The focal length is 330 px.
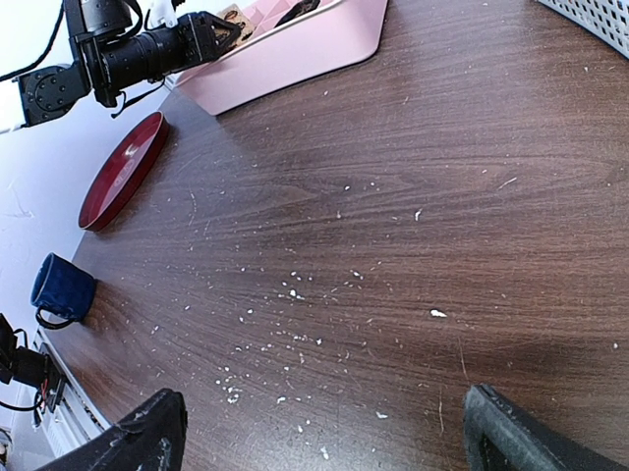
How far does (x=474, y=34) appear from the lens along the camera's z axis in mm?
274

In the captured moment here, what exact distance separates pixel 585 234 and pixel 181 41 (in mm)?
421

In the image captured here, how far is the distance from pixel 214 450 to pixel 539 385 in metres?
0.214

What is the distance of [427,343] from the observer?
0.169m

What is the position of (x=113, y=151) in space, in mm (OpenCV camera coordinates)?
(-501, -200, 692)

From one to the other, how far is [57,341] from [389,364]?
595mm

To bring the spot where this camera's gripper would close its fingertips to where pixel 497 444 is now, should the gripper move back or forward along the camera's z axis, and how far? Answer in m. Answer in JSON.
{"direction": "back", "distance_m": 0.019}

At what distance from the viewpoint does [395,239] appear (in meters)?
0.213

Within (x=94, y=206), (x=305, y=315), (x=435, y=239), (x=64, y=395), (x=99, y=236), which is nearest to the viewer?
(x=435, y=239)

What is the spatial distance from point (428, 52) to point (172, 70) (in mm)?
288

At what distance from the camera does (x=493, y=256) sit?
0.564ft

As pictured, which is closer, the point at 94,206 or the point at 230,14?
the point at 230,14

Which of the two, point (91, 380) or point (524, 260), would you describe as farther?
point (91, 380)

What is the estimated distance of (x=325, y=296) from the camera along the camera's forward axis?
0.219 metres

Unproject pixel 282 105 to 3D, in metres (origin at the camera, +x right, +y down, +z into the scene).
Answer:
(-0.044, -0.156, 0.386)

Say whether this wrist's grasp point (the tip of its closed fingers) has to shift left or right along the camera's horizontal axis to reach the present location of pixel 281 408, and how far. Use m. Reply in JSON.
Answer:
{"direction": "left", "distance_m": 0.026}

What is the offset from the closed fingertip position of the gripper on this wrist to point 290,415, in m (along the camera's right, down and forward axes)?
(-0.019, 0.059, 0.095)

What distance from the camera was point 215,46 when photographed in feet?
1.125

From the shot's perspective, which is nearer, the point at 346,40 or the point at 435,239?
the point at 435,239

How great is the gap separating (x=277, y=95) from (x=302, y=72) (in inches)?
2.09

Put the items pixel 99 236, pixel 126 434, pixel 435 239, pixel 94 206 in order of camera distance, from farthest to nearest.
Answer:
pixel 94 206, pixel 99 236, pixel 435 239, pixel 126 434

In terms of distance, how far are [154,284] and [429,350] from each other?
30.1 centimetres

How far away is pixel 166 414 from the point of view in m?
0.083

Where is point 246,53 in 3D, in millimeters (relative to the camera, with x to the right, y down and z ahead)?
(-86, -214, 351)

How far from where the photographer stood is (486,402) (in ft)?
0.262

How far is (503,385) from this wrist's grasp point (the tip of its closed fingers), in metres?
0.102

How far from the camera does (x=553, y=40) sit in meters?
0.216
